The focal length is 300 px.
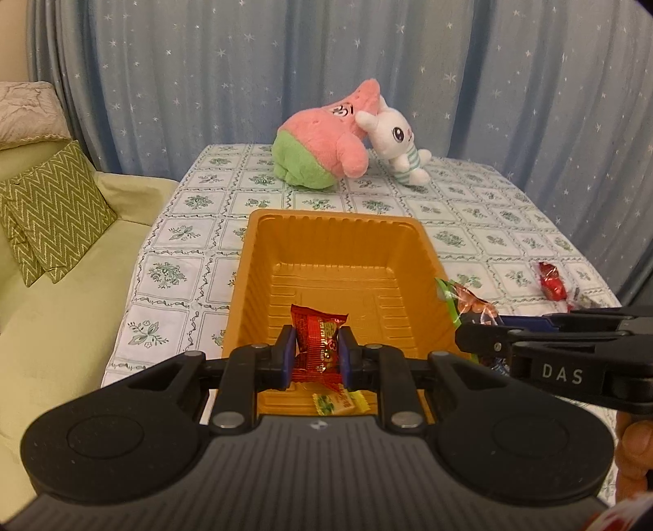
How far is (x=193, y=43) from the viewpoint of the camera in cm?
68.7

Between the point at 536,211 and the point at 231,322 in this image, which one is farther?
the point at 536,211

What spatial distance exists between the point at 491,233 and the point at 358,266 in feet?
0.902

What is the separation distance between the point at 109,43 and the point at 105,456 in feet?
4.100

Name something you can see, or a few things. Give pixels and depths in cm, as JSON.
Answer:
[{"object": "red snack packet", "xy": [318, 343], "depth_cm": 14.4}, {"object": "small yellow-green candy", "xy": [340, 402], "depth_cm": 24.2}, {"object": "white rabbit plush", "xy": [398, 141], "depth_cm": 50.5}, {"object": "orange plastic tray", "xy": [260, 261], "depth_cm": 33.0}, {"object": "pink-green plush", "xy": [322, 151], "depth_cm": 46.6}]

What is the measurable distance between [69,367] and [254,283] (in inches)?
25.69

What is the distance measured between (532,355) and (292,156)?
0.459m

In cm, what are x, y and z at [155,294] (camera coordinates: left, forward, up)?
(19.2, 32.1, -4.2)

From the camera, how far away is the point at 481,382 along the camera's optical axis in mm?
75

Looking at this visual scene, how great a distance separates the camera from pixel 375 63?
68.4 centimetres

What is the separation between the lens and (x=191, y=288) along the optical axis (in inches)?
13.27

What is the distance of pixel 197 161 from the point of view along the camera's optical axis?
0.600 metres

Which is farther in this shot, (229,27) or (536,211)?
(229,27)

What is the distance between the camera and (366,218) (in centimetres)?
36.8

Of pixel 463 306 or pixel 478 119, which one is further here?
pixel 478 119

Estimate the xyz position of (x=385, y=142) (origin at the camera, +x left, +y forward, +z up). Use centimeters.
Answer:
(-11.8, 50.4, 20.5)

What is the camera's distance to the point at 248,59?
2.325ft

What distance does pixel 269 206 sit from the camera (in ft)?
1.575
